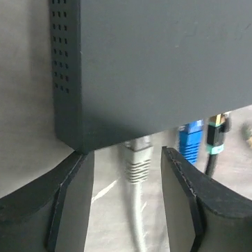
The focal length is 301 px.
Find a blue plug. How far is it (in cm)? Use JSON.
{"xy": [190, 139], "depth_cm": 19.4}
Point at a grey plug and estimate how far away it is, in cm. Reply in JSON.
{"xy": [139, 160], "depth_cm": 16.9}
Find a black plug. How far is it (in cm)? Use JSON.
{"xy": [216, 132], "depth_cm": 19.8}
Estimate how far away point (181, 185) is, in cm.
9.2
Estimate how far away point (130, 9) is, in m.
0.12
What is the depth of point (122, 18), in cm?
11.8
